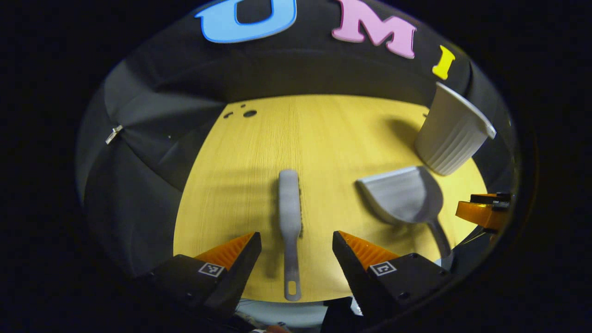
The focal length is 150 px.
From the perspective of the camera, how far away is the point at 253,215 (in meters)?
0.284

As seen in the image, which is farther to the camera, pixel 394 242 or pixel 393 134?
pixel 393 134

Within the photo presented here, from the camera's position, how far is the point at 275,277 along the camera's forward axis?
19.8 centimetres

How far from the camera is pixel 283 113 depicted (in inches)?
20.62

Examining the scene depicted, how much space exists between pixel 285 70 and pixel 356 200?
0.533 m

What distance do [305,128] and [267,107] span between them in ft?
0.781

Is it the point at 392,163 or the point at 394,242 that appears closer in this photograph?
the point at 394,242

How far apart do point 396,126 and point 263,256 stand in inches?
24.20

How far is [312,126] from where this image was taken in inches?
17.99

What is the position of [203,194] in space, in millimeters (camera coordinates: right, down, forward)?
(-236, 74, 323)

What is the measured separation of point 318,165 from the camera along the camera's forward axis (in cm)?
35.8

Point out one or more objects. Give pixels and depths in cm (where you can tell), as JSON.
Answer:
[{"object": "grey dustpan", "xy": [403, 196], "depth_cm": 27.4}, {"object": "yellow desktop", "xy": [259, 152], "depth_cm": 40.0}, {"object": "garbage bin", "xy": [451, 134]}, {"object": "grey small broom", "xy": [290, 217]}]

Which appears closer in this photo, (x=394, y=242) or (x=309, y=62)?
(x=394, y=242)

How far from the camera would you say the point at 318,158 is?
0.371 meters

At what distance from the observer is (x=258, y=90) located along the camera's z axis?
52.3 cm

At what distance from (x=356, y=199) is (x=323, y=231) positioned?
0.105 metres

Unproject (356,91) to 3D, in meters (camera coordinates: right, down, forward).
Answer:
(0.274, -0.396, 0.541)

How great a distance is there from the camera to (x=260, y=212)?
0.950 feet
